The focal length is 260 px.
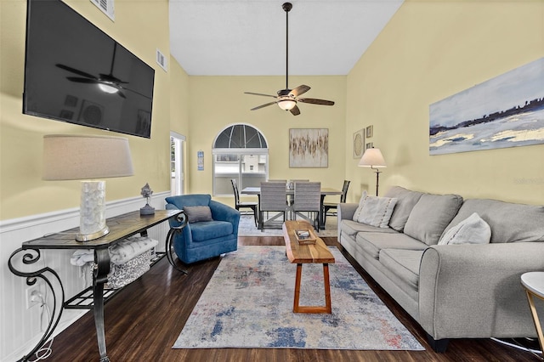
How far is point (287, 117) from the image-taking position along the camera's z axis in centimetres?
670

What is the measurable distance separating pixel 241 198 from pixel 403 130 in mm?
4356

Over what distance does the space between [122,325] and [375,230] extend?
9.09ft

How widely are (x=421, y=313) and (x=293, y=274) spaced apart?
1.44m

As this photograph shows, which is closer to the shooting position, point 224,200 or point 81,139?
point 81,139

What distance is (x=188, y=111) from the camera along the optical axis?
6691 mm

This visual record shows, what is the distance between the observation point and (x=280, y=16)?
13.6 ft

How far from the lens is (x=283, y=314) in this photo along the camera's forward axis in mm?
2172

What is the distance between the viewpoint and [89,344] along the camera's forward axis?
1.83 meters

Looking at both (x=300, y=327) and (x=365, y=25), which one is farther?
(x=365, y=25)

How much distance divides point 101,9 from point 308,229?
2.99 m

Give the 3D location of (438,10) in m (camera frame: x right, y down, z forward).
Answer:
(1.99, -2.04, 3.11)

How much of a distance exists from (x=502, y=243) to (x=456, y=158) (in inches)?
51.2

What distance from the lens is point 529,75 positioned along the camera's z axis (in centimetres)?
205

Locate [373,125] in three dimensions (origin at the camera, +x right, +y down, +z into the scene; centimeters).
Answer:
(199, -109, 510)

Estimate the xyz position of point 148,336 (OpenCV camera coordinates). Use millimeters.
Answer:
(-910, 1141, 1914)

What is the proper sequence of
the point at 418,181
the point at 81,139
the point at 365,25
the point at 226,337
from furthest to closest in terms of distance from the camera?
the point at 365,25 > the point at 418,181 > the point at 226,337 > the point at 81,139

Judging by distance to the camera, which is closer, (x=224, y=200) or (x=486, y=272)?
(x=486, y=272)

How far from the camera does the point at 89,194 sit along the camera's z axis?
5.74ft

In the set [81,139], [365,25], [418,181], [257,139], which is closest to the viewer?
[81,139]

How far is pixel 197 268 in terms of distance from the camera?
3.17 meters

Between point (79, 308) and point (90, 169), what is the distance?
3.15 feet

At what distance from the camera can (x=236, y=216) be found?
361 centimetres
